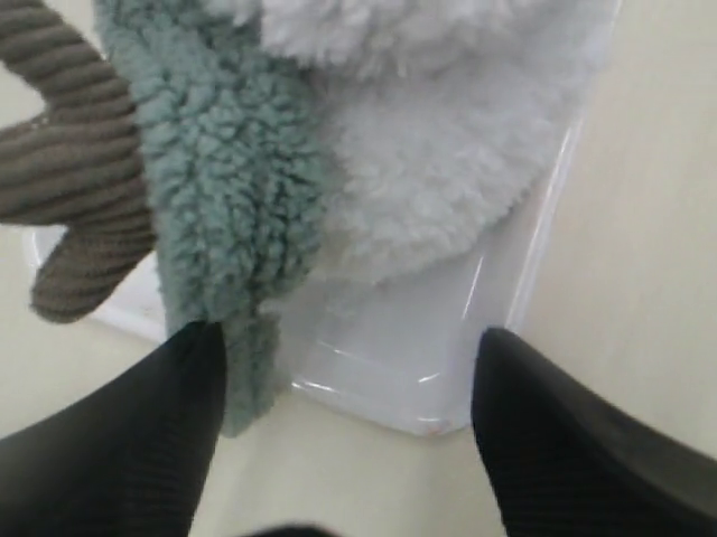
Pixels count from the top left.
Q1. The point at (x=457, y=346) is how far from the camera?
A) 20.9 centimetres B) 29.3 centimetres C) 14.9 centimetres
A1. A) 20.9 centimetres

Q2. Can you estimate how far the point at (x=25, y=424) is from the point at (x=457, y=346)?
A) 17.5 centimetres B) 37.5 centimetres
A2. A) 17.5 centimetres

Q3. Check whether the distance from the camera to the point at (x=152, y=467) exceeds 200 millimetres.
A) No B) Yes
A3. A) No

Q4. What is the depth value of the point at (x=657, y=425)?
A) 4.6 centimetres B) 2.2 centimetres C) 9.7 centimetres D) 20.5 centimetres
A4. D) 20.5 centimetres

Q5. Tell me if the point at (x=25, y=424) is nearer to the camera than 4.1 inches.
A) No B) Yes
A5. A) No

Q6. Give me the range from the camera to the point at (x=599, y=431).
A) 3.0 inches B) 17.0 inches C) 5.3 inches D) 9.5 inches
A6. A) 3.0 inches

